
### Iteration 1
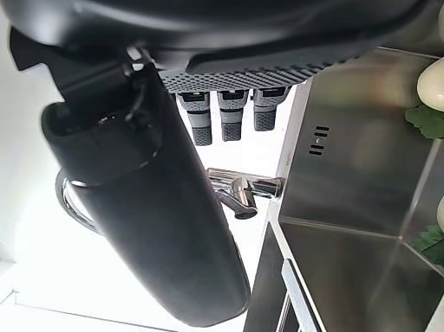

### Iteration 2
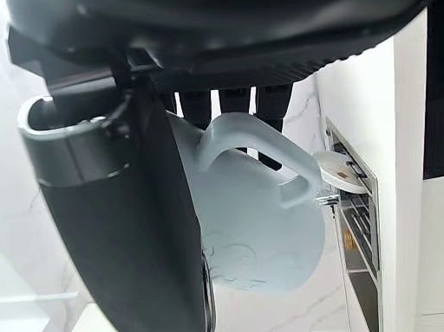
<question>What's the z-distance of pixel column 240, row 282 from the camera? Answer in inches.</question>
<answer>5.3 inches</answer>
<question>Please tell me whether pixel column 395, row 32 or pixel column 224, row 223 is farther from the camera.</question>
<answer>Pixel column 224, row 223</answer>
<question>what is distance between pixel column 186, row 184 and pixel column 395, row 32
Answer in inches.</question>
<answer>2.5 inches</answer>
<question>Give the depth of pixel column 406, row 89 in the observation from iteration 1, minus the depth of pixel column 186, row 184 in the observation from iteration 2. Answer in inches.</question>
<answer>11.7 inches</answer>
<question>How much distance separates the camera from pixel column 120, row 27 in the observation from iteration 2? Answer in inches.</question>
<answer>1.9 inches</answer>
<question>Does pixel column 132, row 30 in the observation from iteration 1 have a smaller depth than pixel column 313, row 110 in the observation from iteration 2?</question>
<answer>Yes</answer>
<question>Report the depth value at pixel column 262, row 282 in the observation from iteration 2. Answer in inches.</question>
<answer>5.5 inches</answer>
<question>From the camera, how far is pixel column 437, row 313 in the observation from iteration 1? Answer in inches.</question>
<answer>5.6 inches</answer>
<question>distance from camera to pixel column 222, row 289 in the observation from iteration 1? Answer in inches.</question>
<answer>3.1 inches</answer>
